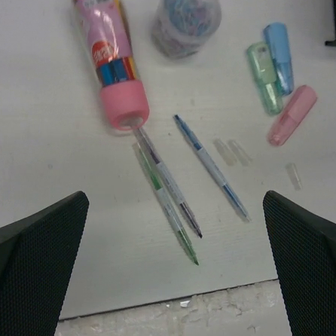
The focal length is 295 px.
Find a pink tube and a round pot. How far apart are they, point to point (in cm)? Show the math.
Pink tube: pixel (109, 51), depth ≈ 26.2 cm
Round pot: pixel (185, 16), depth ≈ 27.3 cm
Difference in the image plane ≈ 7.7 cm
Depth difference = 27.3 − 26.2 = 1.1 cm
Distance = √(difference in the image plane² + depth difference²) = √(7.7² + 1.1²) = 7.8 cm
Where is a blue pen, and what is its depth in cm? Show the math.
Position in the image: (212, 167)
Edges: (175, 114), (248, 220)
Apparent span = √((248 − 175)² + (220 − 114)²) = 129 px
Real span ≈ 14.6 cm
Distance from the camera = focal length × real span / apparent span = 295 × 14.6 / 129 = 33.4 cm
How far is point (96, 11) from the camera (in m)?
0.26
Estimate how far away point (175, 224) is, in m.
0.31
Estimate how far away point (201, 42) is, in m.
0.28
